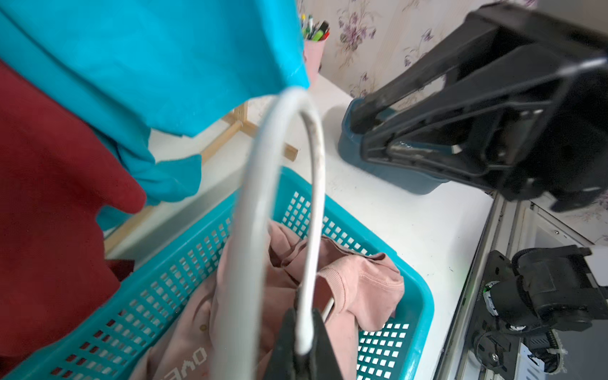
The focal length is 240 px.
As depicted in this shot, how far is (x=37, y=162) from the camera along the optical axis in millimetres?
117

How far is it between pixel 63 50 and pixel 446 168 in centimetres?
18.1

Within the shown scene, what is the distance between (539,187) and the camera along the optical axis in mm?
114

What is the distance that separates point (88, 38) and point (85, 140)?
5.5cm

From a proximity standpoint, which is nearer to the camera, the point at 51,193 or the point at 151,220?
the point at 51,193

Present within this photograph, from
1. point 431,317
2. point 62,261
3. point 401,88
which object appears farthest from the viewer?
point 431,317

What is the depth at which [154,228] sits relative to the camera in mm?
360

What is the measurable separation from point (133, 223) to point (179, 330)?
17.7cm

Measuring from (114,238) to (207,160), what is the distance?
18.0 cm

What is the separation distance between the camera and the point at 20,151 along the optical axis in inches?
4.28

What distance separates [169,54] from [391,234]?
427mm

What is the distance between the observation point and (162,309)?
262mm

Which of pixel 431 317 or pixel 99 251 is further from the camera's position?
pixel 431 317

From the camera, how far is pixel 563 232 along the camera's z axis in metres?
0.557

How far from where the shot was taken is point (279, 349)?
0.238 feet

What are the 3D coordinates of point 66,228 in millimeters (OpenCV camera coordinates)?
(-145, 22, 147)

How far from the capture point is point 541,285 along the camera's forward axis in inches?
12.75

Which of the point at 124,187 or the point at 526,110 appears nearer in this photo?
the point at 526,110

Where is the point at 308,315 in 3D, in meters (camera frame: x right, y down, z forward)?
(0.001, 0.039, 0.081)

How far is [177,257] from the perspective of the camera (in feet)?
0.807

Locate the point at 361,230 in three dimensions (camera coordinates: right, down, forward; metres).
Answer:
(0.073, 0.048, 0.311)

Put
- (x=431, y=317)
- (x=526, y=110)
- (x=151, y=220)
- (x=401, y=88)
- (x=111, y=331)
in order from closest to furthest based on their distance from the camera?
(x=526, y=110), (x=401, y=88), (x=111, y=331), (x=431, y=317), (x=151, y=220)

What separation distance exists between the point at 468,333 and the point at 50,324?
0.489 m
